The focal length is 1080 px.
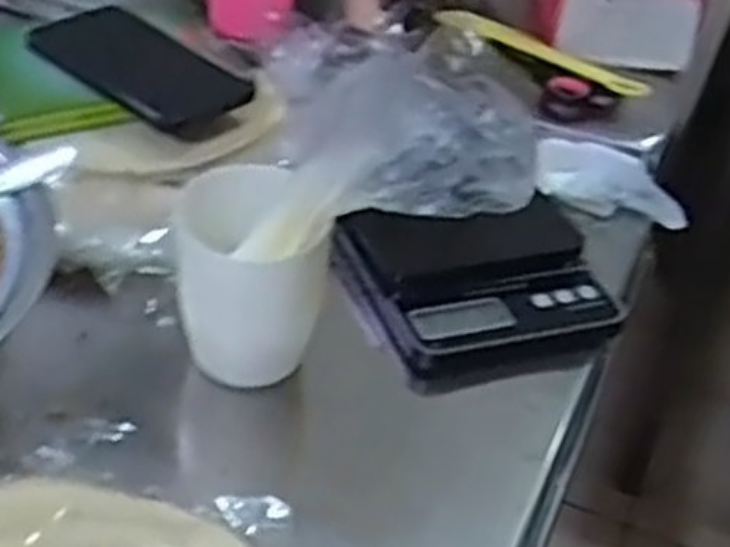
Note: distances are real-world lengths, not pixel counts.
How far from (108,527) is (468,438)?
0.190m

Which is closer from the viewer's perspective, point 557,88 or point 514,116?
point 514,116

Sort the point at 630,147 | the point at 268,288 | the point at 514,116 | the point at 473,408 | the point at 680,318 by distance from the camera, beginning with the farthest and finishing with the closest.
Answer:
the point at 680,318 > the point at 630,147 > the point at 473,408 > the point at 268,288 > the point at 514,116

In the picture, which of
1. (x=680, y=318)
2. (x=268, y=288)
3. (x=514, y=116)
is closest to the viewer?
(x=514, y=116)

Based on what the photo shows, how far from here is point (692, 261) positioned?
146.2cm

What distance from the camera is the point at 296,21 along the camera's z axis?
733 millimetres

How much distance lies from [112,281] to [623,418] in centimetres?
113.8

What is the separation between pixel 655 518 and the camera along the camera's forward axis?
1419 millimetres

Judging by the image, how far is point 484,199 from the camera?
0.477 meters

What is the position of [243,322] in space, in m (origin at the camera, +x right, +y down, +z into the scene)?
(-0.059, 0.024, 0.523)

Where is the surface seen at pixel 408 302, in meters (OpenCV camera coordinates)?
(0.024, 0.016, 0.600)

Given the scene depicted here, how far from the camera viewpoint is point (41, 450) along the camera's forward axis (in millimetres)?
501

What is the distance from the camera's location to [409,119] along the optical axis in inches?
18.38

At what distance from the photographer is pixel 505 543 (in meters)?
0.491

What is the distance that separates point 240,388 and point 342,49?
1.033ft

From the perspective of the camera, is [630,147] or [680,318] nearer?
[630,147]

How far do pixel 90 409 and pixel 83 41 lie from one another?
12.10 inches

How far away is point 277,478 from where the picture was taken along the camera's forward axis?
507 mm

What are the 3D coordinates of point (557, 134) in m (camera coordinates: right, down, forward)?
(0.127, -0.092, 0.721)

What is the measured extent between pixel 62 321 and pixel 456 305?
21.5cm

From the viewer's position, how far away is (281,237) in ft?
1.675

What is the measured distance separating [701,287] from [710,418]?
22.1cm

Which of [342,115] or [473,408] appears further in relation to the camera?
[473,408]
